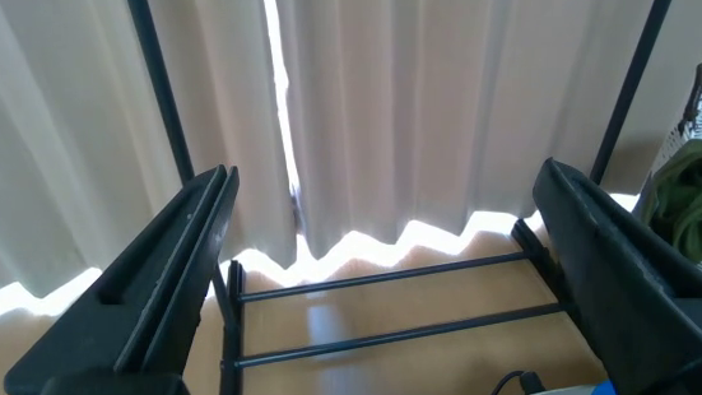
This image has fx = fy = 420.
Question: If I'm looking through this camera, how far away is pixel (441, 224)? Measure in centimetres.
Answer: 107.2 centimetres, roughly.

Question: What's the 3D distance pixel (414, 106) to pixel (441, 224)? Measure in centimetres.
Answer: Estimated: 34.8 centimetres.

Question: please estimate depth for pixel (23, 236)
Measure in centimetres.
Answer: About 91.1 centimetres from the camera.

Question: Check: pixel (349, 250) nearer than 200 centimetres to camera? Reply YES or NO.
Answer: YES.

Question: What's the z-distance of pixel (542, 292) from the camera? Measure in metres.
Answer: It's about 0.956 metres away.

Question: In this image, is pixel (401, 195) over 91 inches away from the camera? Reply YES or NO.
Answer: NO.

